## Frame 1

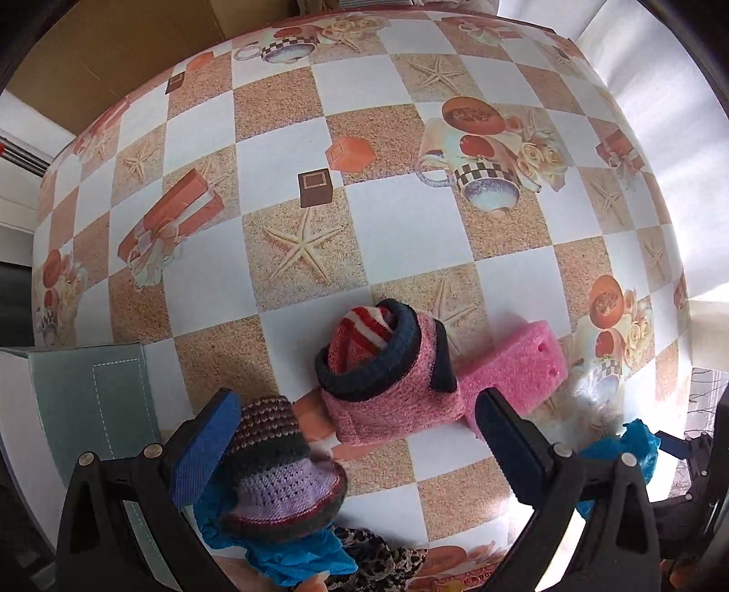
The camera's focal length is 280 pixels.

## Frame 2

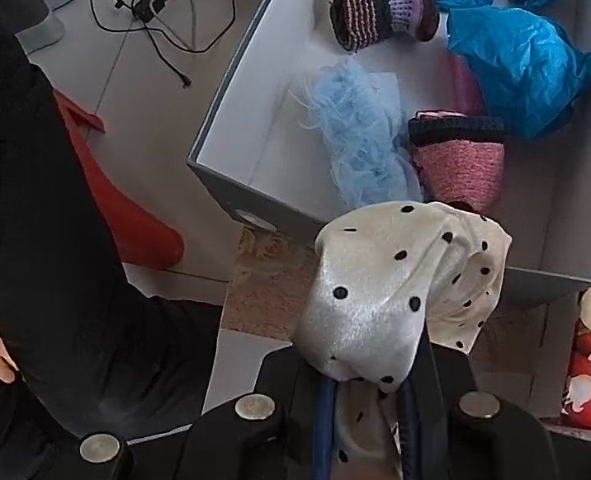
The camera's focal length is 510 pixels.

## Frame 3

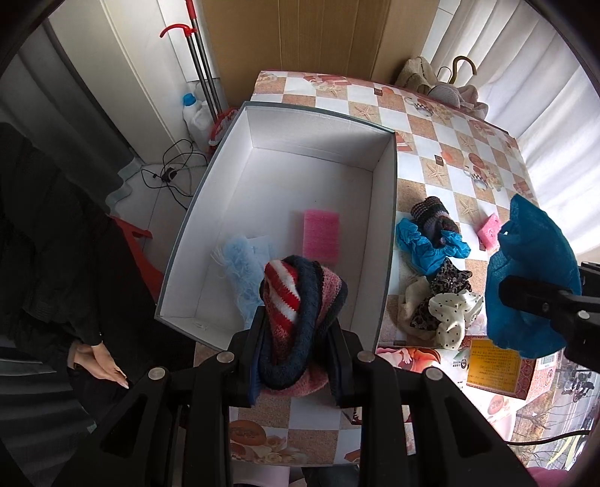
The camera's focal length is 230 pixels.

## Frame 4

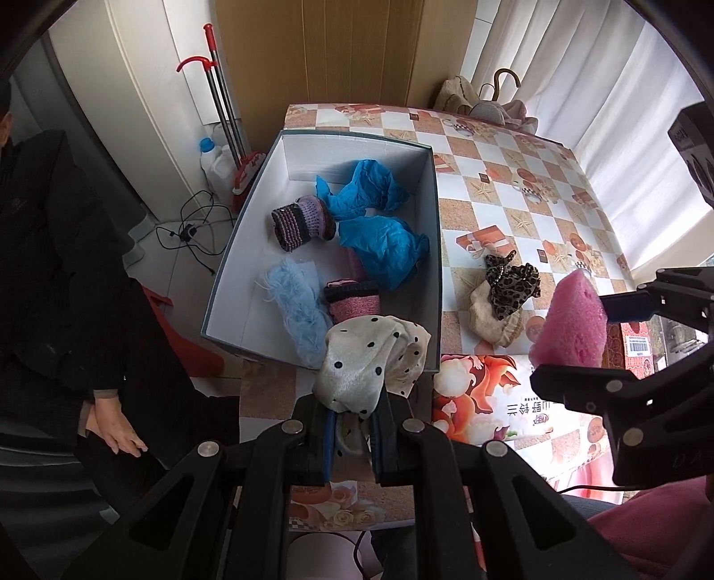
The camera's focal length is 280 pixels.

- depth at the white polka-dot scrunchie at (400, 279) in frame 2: 87 mm
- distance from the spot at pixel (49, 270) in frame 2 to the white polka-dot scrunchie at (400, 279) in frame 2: 430 mm
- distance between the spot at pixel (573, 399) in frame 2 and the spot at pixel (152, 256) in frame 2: 765 mm
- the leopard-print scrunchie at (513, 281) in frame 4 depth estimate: 299 mm
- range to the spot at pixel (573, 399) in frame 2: 218 mm
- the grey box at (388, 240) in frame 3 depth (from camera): 213 mm
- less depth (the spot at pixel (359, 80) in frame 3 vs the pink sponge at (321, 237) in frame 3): the pink sponge at (321, 237) in frame 3
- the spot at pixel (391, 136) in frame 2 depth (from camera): 298 mm
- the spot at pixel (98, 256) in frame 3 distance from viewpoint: 363 mm
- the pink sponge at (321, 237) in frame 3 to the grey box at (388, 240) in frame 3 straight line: 93 mm
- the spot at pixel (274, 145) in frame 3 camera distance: 334 mm
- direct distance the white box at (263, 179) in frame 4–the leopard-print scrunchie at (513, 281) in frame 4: 330 mm
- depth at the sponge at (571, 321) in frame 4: 103 mm
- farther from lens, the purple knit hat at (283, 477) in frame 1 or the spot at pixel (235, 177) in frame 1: the spot at pixel (235, 177) in frame 1
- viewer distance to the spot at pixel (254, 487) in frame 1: 105 mm
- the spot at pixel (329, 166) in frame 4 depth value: 366 mm
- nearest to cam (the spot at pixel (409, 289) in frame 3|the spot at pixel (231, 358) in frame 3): the spot at pixel (231, 358) in frame 3
